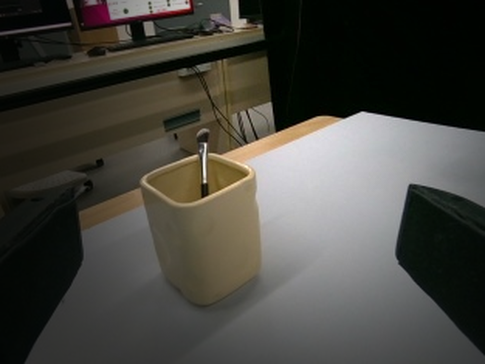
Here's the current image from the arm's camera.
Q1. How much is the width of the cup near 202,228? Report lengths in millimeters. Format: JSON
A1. {"result_mm": 97}

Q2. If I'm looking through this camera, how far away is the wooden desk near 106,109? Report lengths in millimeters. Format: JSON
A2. {"result_mm": 1458}

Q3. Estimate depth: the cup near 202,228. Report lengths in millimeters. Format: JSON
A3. {"result_mm": 259}

